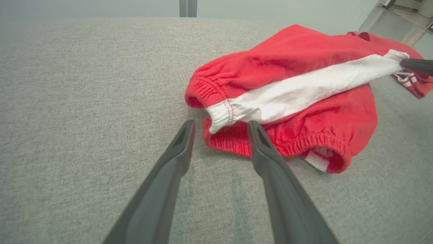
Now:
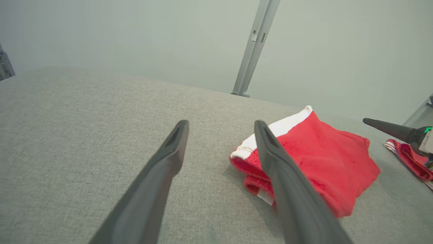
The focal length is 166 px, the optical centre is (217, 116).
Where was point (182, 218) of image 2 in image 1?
[105, 161]
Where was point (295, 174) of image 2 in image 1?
on the gripper
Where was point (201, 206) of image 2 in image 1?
[130, 141]
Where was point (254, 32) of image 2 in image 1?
out of view
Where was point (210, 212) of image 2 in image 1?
[143, 145]
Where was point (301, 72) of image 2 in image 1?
out of view
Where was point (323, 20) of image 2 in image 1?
out of view
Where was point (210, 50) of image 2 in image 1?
out of view
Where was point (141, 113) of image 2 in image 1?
[37, 58]
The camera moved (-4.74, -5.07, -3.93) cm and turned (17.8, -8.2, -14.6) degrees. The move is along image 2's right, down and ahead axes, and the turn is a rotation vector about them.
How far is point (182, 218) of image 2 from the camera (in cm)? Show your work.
In image 1: (105, 161)
Lens distortion: small
With the camera's turn undone = (105, 161) rotated by (-17.8, 8.2, 14.6) degrees = (113, 186)
Parallax in x = 113 - 182 = -69 px
Pixels from centre = 113 - 217 = -104 px
Depth = (focal length * move right - pixels from centre * move ahead) / parallax = (166 * (-4.74) - (-104) * (-3.93)) / (-69) = (-786.84 - 408.72) / (-69) = -1195.56 / (-69) = 17.3 cm
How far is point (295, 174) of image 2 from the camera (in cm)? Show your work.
In image 1: it moves with the camera, so can't triangulate
Depth ≈ 7.0 cm
